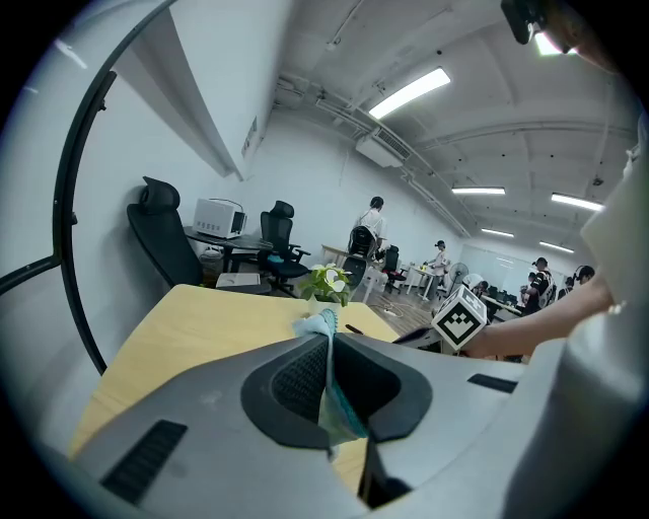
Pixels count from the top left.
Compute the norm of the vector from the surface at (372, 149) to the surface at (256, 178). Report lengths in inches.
I get 89.3 inches.
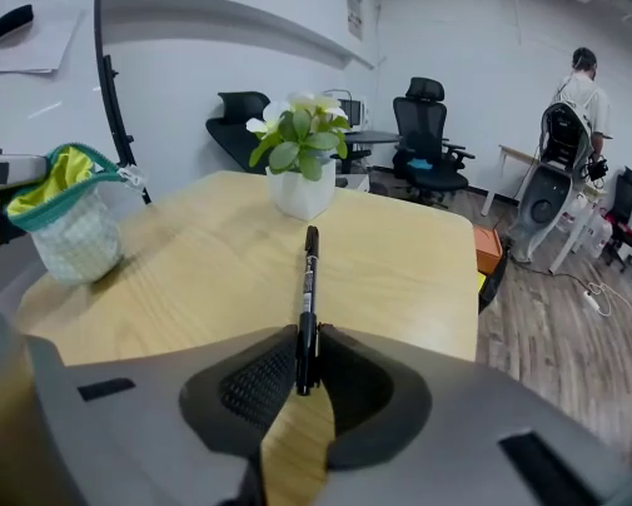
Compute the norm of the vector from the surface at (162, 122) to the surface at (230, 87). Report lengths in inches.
I get 16.8 inches.
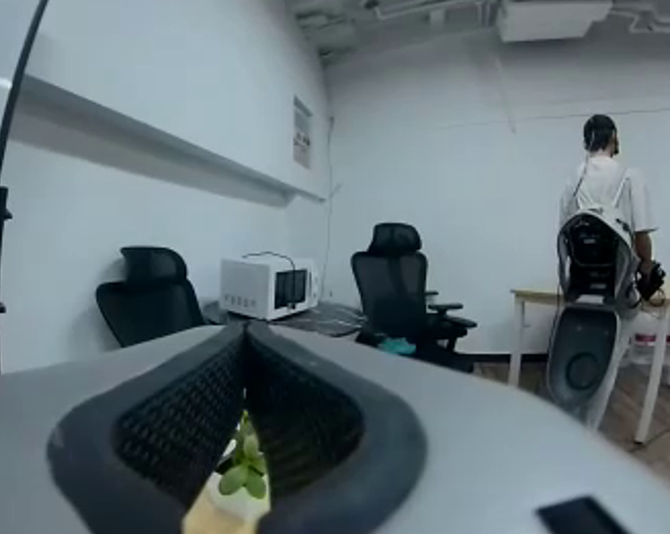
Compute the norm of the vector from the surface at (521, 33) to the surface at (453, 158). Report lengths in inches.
I get 51.2 inches.
